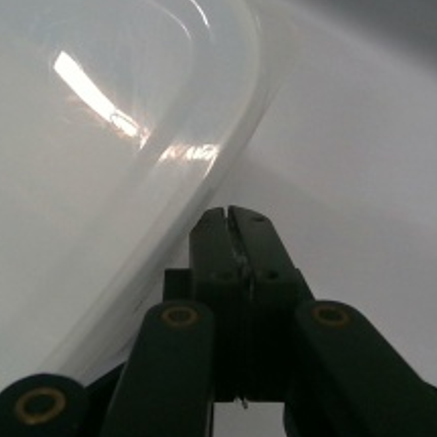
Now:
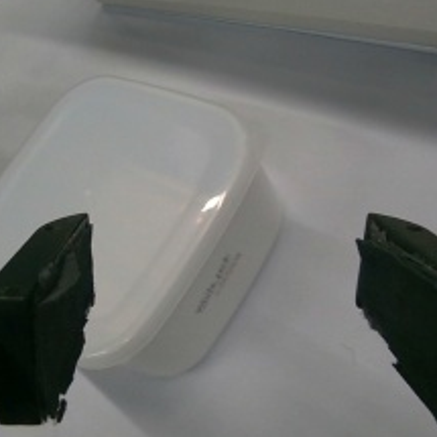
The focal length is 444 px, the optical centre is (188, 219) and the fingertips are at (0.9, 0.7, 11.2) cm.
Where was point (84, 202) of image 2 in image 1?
out of view
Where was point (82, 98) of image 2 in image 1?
out of view
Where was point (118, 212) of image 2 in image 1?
[4, 131]
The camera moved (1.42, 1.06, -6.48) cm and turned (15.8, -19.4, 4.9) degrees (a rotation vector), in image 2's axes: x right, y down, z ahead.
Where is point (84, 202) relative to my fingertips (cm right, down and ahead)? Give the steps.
Match in image 1: out of view, so can't triangulate
Depth by eye ≈ 18.8 cm
Right of the camera = (x - centre x) × depth / focal length = (84 - 188) × 18.8 / 444 = -4.4 cm
Down from the camera = (y - centre y) × depth / focal length = (202 - 219) × 18.8 / 444 = -0.7 cm
From the fingertips = (right, down, depth) - fingertips = (-4.4, -0.7, 18.8) - (0.9, 0.7, 11.2) = (-5.3, -1.4, 7.6) cm
Between the fingers? no
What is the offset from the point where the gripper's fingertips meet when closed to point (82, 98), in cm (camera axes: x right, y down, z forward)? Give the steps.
Match in image 1: out of view, so can't triangulate
Depth by eye ≈ 21.7 cm
Right of the camera = (x - centre x) × depth / focal length = (82 - 188) × 21.7 / 444 = -5.2 cm
Down from the camera = (y - centre y) × depth / focal length = (98 - 219) × 21.7 / 444 = -5.9 cm
From the fingertips = (right, down, depth) - fingertips = (-5.2, -5.9, 21.7) - (0.9, 0.7, 11.2) = (-6.1, -6.6, 10.5) cm
Between the fingers? no
